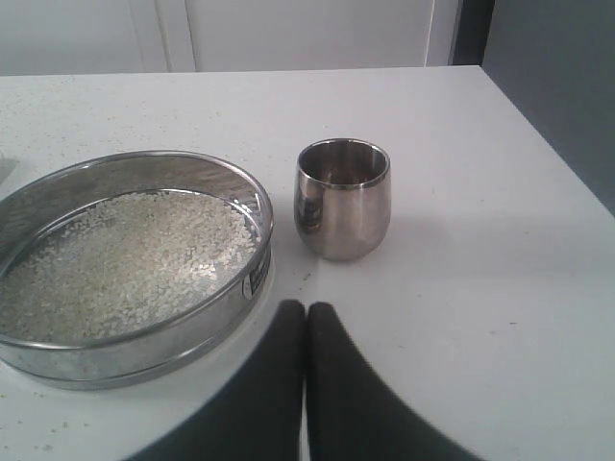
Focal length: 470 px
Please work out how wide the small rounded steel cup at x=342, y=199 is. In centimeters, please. 7.1
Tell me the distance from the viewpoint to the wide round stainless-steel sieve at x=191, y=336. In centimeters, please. 27.9
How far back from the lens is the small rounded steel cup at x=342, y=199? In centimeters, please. 32.2
